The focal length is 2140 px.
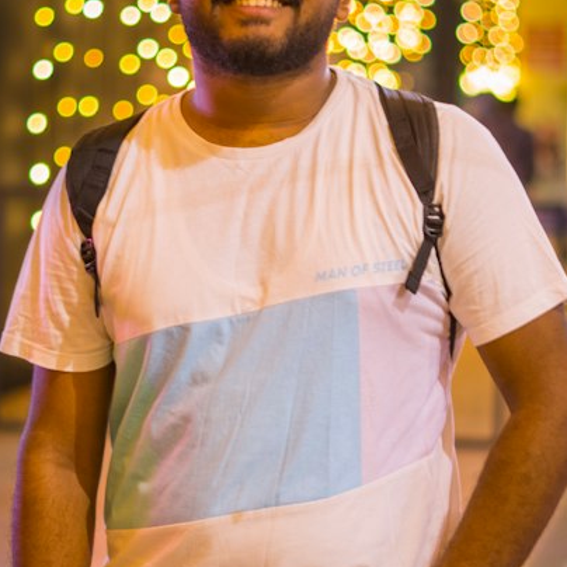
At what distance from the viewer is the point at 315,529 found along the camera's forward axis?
2534 millimetres

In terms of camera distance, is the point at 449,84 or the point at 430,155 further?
the point at 449,84

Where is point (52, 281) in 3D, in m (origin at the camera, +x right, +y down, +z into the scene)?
(-0.30, 0.00, 2.75)

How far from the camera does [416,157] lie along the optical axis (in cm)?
263

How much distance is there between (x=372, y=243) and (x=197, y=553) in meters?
0.43

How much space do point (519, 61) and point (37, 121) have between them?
18516 mm

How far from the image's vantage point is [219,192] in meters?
2.64

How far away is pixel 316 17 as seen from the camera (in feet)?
8.81

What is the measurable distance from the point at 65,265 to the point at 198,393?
275 mm

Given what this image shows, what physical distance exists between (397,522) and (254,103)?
551mm

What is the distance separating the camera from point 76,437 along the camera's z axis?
110 inches

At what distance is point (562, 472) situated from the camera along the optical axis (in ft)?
8.54

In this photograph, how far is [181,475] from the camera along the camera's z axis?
260 cm

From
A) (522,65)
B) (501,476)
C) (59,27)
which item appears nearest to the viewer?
(501,476)

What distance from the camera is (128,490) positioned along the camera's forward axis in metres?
2.67

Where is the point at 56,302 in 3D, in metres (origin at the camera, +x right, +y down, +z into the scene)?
(-0.29, 0.02, 2.74)

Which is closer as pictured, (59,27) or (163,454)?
(163,454)

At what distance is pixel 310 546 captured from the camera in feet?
8.29

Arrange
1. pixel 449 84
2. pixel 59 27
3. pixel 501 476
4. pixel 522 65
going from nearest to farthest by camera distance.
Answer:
pixel 501 476
pixel 59 27
pixel 449 84
pixel 522 65

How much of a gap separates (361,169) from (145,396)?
390 mm

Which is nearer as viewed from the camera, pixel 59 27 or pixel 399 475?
pixel 399 475

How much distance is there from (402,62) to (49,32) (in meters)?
4.43

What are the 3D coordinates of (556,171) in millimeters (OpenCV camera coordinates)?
(3672, -1501, 28899)
